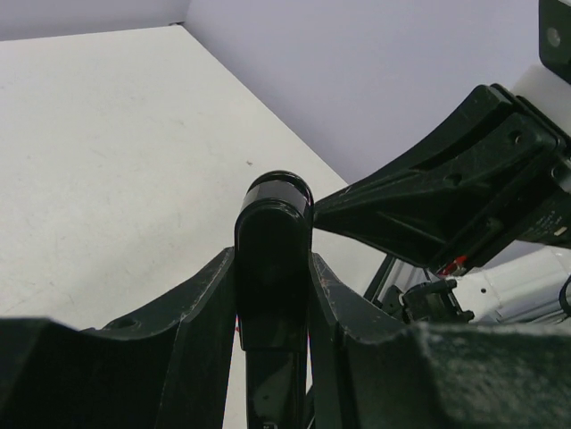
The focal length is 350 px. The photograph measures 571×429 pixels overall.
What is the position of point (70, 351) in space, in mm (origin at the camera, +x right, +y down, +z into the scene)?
(-25, 16, 41)

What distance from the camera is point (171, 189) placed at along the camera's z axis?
0.54 meters

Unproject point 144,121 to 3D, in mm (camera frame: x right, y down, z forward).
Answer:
(-236, -165, 593)

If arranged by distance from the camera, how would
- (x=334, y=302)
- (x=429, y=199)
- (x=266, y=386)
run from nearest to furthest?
(x=334, y=302) → (x=266, y=386) → (x=429, y=199)

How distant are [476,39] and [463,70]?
49mm

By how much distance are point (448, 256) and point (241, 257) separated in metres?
0.14

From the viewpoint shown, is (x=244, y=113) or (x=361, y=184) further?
(x=244, y=113)

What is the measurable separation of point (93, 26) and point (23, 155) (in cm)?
35.2

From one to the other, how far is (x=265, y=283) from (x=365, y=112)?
0.67 m

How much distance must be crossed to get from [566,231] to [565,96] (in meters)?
0.08

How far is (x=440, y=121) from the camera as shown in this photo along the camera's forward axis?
2.183ft

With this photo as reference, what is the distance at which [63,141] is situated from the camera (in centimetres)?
49.5

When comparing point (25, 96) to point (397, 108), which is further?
point (397, 108)

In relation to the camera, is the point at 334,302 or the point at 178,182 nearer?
the point at 334,302

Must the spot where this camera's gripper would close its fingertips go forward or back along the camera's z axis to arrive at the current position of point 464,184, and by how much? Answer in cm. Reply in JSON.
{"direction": "forward", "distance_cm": 2.9}

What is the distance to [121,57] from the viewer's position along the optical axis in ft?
2.15

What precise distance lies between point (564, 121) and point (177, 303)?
0.20m

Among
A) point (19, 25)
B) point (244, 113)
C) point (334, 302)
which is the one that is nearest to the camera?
point (334, 302)

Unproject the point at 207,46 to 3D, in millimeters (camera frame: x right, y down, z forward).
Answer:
(-185, -414, 844)

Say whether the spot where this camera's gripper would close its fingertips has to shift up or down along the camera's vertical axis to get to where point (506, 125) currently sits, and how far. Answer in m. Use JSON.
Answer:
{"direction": "up", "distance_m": 0.063}

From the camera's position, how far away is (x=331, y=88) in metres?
0.74

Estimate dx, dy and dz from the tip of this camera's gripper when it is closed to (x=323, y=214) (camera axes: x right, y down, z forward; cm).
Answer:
(2.8, -1.9, 5.5)

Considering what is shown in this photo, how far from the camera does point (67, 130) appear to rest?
1.668ft

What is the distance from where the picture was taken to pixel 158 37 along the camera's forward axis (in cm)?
74.8

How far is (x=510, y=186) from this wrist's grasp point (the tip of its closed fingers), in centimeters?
12.7

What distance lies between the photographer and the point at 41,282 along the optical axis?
38.4 cm

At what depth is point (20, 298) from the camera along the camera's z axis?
14.41 inches
